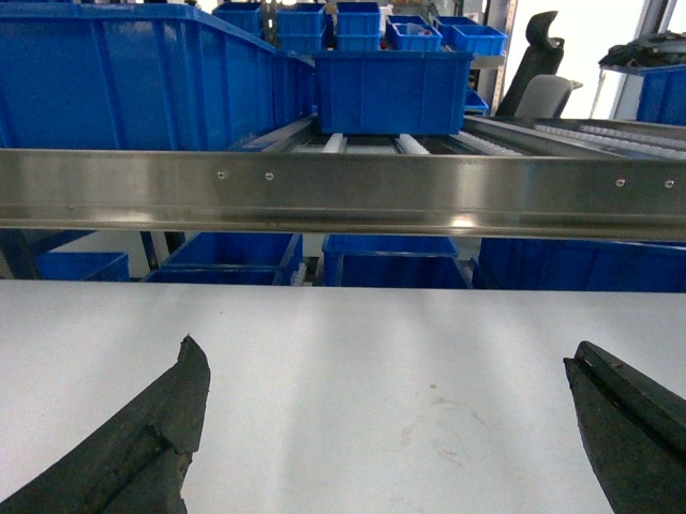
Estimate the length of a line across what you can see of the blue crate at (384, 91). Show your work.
Real size ≈ 30.2 cm
Endpoints: (319, 91), (465, 93)
Size in pixels = √((465 - 319)² + (93 - 91)²) = 146 px
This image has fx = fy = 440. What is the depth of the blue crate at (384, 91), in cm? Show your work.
Depth = focal length × real size / size in pixels = 440 × 30.2 / 146 = 91.0 cm
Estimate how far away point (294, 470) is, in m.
0.355
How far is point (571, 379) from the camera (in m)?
0.106
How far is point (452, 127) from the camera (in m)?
0.925
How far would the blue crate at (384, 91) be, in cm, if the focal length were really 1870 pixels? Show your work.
Depth = focal length × real size / size in pixels = 1870 × 30.2 / 146 = 386.8 cm
